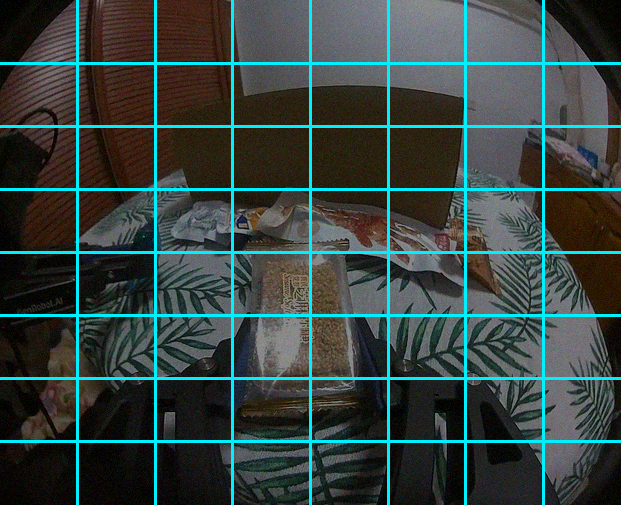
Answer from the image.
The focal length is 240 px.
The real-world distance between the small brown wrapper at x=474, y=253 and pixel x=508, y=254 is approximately 80 mm.
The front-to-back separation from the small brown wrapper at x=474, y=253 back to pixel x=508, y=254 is 29 mm.
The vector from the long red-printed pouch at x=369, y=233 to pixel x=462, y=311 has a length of 89 mm.
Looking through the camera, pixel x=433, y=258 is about 151 mm away.
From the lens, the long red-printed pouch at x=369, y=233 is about 175 mm away.
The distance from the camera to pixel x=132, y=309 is 148 mm.
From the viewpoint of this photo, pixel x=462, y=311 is 127 mm away.
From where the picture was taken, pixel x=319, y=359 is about 93 mm away.
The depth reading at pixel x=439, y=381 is 65 mm.
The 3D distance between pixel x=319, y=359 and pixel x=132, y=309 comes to 151 mm.
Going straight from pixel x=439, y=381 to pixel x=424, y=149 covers 169 mm.
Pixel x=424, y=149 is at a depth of 161 mm.
